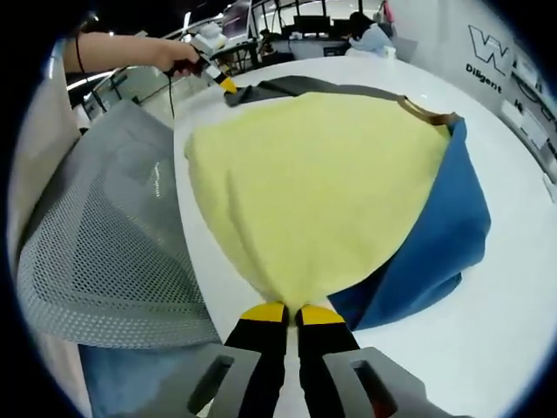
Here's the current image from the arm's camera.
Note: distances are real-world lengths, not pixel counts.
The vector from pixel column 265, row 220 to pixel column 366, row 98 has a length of 12 inches.
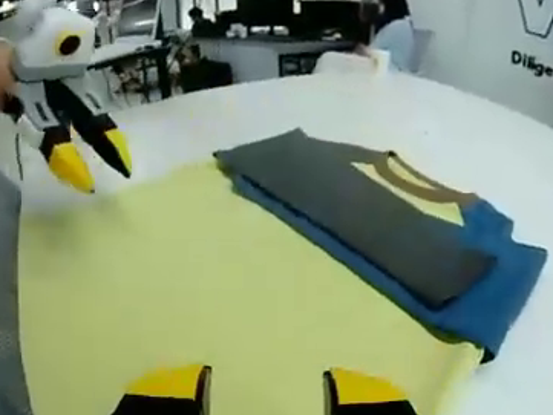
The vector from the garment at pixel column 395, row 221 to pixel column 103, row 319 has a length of 10 inches.
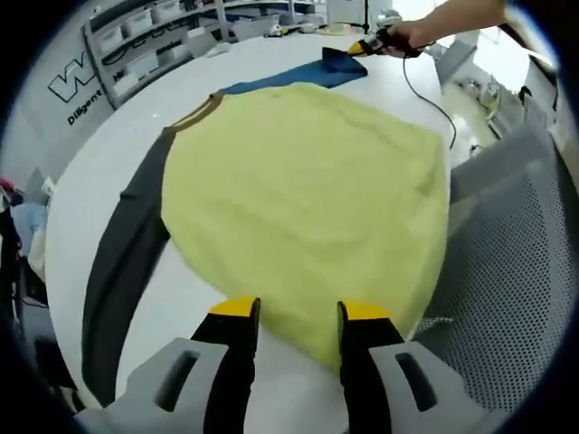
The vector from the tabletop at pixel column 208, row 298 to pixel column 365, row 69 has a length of 21 inches.
